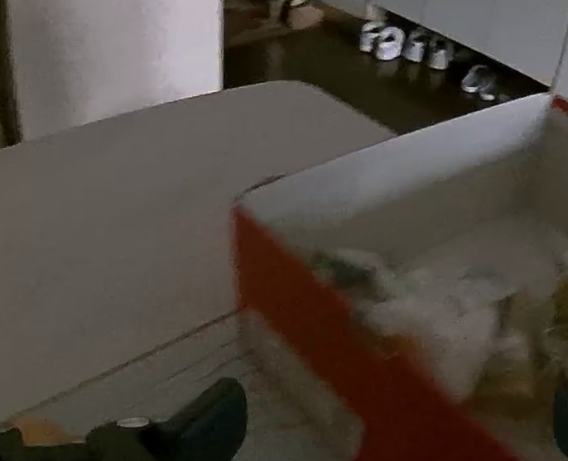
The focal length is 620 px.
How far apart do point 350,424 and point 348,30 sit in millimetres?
2715

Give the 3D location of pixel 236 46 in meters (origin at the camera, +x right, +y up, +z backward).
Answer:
(-0.225, 0.795, -2.624)

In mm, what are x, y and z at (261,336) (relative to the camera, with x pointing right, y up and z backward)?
(-13, -57, -336)

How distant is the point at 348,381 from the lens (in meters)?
0.271

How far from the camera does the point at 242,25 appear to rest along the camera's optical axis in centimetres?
279.1

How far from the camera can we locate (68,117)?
1.270m

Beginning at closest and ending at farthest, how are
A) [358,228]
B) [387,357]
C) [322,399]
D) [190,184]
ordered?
1. [387,357]
2. [322,399]
3. [358,228]
4. [190,184]

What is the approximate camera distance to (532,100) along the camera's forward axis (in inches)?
16.39

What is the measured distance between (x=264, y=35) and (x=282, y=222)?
2.550m

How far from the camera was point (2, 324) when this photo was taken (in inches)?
14.92

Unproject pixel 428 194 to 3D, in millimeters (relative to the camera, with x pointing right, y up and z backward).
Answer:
(95, 24, -401)

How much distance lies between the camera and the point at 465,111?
88.32 inches

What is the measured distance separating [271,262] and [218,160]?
0.254 meters

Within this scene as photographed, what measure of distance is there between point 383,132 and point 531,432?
0.336m

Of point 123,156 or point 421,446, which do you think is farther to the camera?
point 123,156

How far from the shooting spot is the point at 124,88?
4.324 feet

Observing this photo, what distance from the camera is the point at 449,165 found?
1.306 ft

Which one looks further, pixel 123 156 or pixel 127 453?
pixel 123 156

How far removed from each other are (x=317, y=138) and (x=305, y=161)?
0.042m

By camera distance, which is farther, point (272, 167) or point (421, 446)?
point (272, 167)

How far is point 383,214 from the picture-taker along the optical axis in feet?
1.261

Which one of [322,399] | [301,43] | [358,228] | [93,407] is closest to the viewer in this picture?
[322,399]

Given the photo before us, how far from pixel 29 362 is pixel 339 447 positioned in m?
0.197
